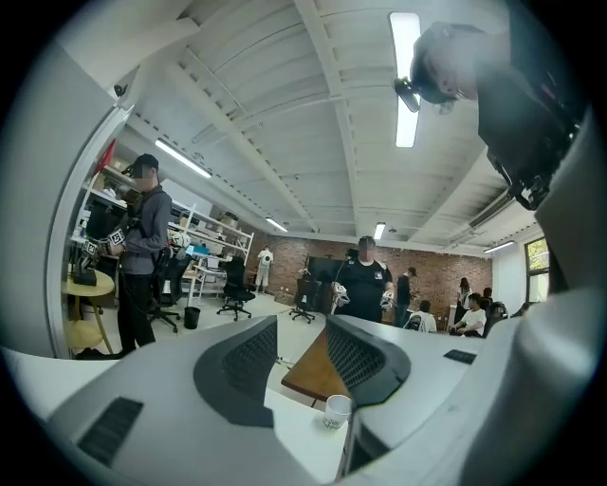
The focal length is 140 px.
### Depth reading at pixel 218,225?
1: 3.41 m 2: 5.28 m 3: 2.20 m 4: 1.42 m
1

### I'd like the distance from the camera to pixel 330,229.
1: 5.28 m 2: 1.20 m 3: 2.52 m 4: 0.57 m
1

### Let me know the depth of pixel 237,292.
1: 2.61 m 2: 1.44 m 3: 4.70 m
1

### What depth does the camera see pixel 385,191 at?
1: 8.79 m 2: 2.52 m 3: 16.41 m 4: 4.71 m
2

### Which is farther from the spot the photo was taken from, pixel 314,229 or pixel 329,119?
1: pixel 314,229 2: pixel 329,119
1

